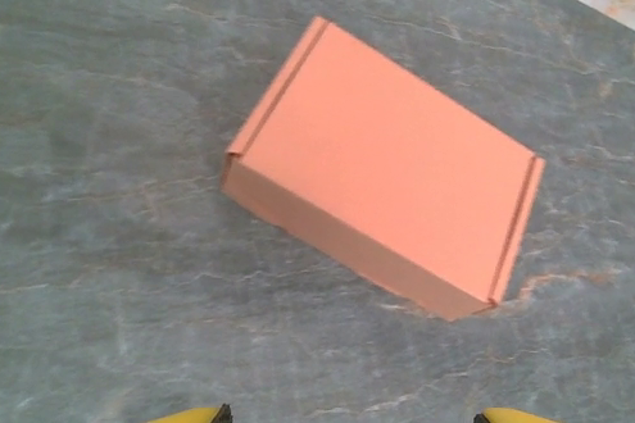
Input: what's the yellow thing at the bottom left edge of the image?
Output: It looks like the tip of one of the gripper's fingers.
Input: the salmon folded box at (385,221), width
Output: Approx. 0.154m
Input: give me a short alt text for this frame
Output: A closed box sits at an angle on a dark veined surface, with yellow gripper tips at the bottom edge.
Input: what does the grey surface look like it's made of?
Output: Veined stone, or a stone-look laminate
